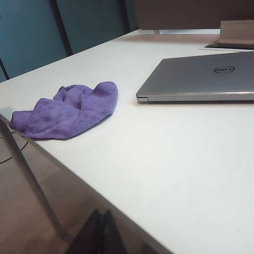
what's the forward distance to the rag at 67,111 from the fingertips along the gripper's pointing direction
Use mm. 362 mm
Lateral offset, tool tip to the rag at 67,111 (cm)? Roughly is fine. 11 cm left
